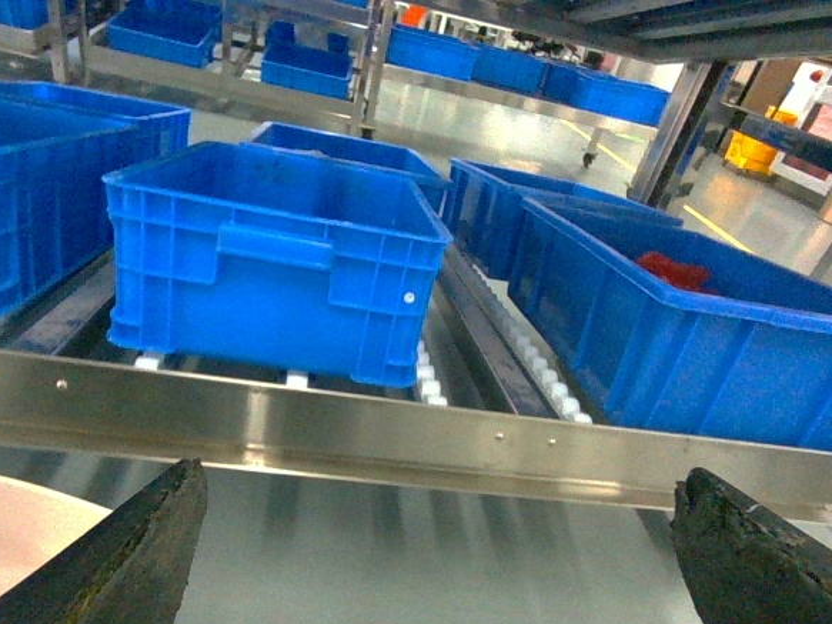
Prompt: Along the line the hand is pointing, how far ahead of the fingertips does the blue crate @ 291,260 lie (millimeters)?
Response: 411 mm

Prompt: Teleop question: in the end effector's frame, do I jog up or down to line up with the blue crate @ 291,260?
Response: down

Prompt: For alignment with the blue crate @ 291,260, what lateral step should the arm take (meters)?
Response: left 0.099 m

